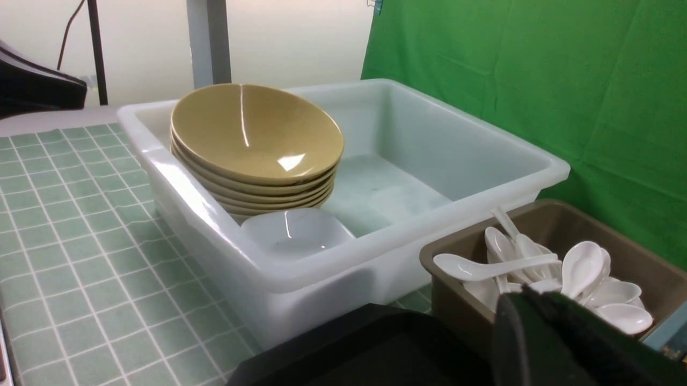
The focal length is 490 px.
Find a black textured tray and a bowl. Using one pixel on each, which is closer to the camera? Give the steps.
Black textured tray: pixel (382, 346), depth ≈ 55.9 cm
Bowl: pixel (261, 137), depth ≈ 71.1 cm
Depths: 55.9 < 71.1
Closer to the camera: black textured tray
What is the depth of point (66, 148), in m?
0.83
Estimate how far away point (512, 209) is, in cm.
68.5
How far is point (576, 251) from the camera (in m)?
0.60
